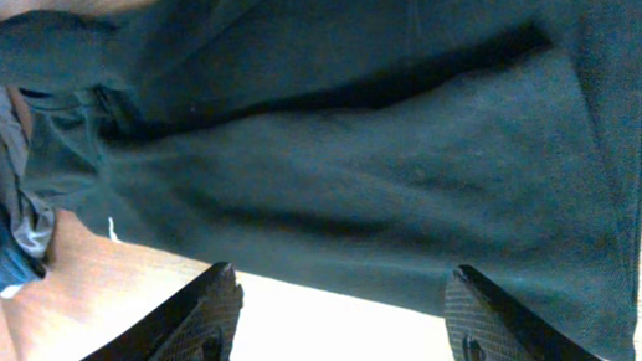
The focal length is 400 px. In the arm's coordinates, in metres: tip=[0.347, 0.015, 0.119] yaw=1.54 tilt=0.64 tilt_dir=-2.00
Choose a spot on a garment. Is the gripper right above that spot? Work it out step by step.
Garment: pixel (349, 123)
Spot straight below the gripper: (486, 168)
Gap right in the picture ≈ -0.076 m
Gap up in the picture ≈ 0.016 m
Picture right, in the arm's axes = (cos(yaw), sin(yaw)) = (cos(1.54), sin(1.54)) = (0.031, 1.000)
Picture up, in the arm's axes = (-sin(yaw), cos(yaw)) = (-1.000, 0.031)
Move = gap right × picture right + gap up × picture up = -0.076 × (0.031, 1.000) + 0.016 × (-1.000, 0.031) = (-0.018, -0.076) m
New position = tip + move = (0.347, 0.015) + (-0.018, -0.076) = (0.329, -0.061) m
Length of the move = √((-0.018)² + (-0.076)²) = 0.078 m
Lined up (within 0.02 m)? 0.078 ≥ 0.02, so no
